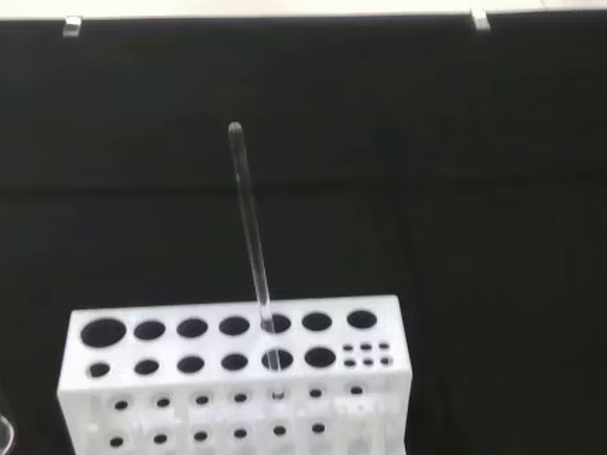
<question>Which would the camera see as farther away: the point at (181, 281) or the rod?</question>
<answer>Comparing the rod and the point at (181, 281), the more distant object is the point at (181, 281).</answer>
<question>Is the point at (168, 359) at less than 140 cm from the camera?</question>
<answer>Yes</answer>
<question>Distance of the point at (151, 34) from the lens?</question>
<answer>The picture puts the point at (151, 34) at a depth of 105.4 cm.</answer>
